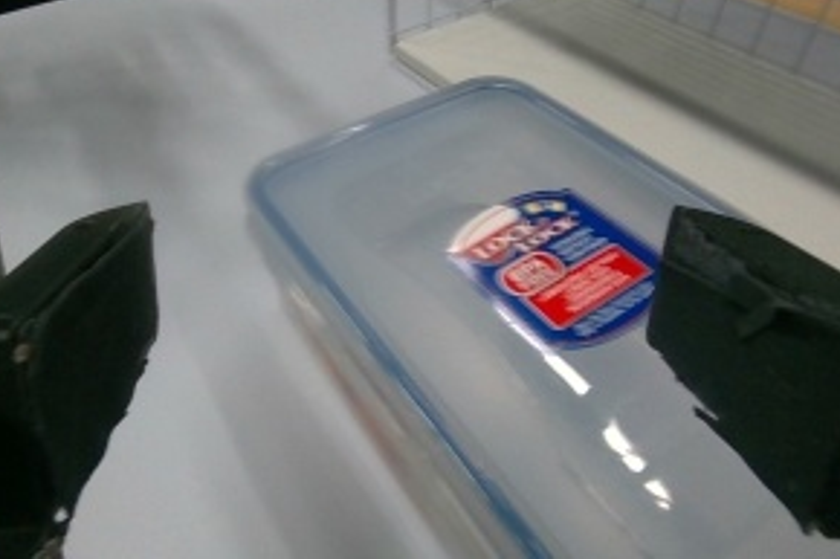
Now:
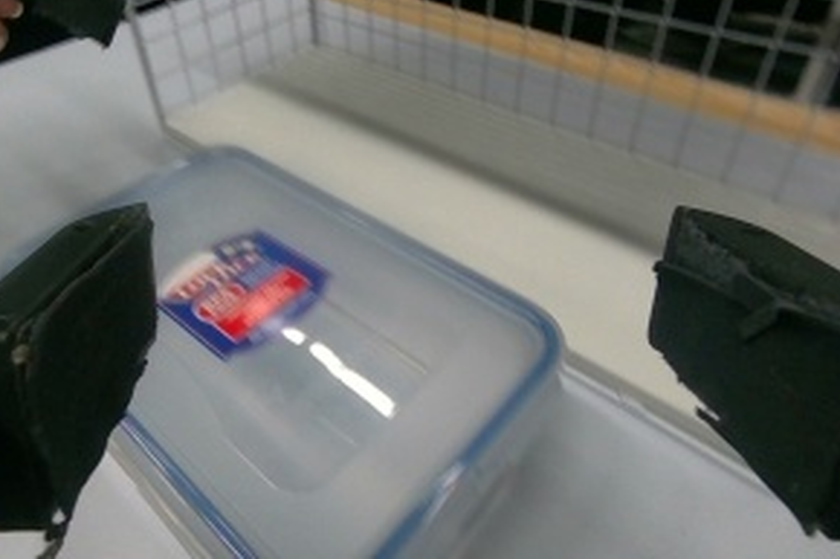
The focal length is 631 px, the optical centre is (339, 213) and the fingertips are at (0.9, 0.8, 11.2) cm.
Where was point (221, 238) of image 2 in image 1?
[521, 192]
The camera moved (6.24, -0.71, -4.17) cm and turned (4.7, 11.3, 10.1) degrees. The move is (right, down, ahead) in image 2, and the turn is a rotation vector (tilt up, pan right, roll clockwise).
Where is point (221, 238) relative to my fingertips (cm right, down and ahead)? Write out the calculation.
Same point in image 1: (521, 192)
Lens distortion: small
With the camera's turn undone = (521, 192) rotated by (-4.7, -11.3, -10.1) degrees = (391, 224)
Parallax in x = 391 - 221 = 170 px
Pixels from centre = 391 - 339 = 52 px
Depth = (focal length × move right - pixels from centre × move ahead) / parallax = (631 × 6.24 - 52 × (-4.17)) / 170 = (3937.44 - (-216.84)) / 170 = 4154.28 / 170 = 24.4 cm
Right of the camera = (x - centre x) × depth / focal length = (221 - 339) × 24.4 / 631 = -4.6 cm
Down from the camera = (y - centre y) × depth / focal length = (238 - 213) × 24.4 / 631 = 1.0 cm
From the fingertips = (right, down, depth) - fingertips = (-4.6, 1.0, 24.4) - (0.9, 0.8, 11.2) = (-5.5, 0.2, 13.2) cm
Would the fingertips close on that exact spot? no
